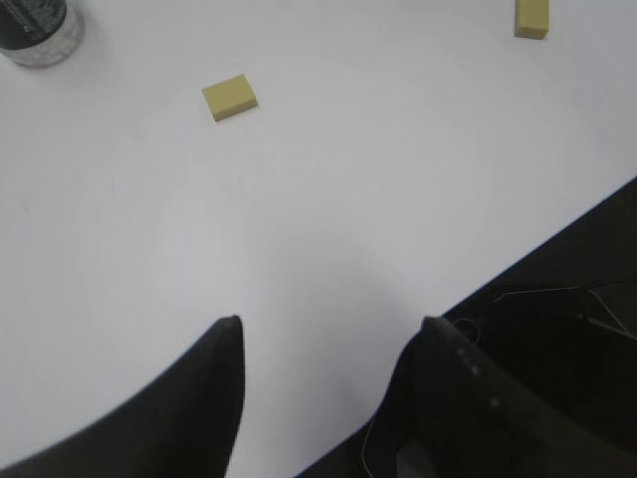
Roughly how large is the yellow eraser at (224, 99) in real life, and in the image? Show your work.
Real span ≈ 3.1 cm
Opposite edges: (209, 105), (251, 89)
Span in the image = √((251 - 209)² + (105 - 89)²) = 45 px
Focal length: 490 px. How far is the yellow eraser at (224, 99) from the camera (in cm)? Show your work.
Depth = focal length · real span / span in the image = 490 · 3.1 / 45 = 33.8 cm
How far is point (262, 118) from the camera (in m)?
0.342
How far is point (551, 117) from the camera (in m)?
0.341
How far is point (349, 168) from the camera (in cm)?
33.1
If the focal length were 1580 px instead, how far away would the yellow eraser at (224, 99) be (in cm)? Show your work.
Depth = focal length · real span / span in the image = 1580 · 3.1 / 45 = 108.8 cm
